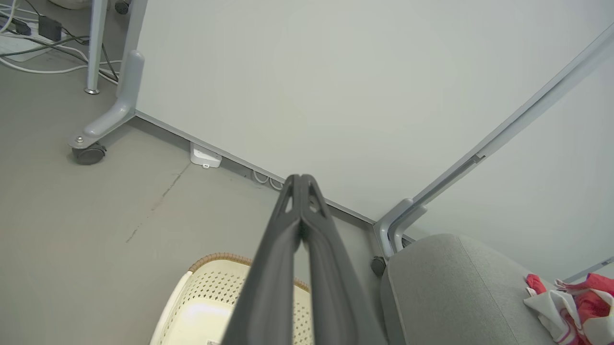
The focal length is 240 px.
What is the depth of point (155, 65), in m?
0.597
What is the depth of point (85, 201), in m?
0.495
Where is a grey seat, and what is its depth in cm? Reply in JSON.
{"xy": [454, 293], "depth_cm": 50.2}
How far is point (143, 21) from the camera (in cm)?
53.9
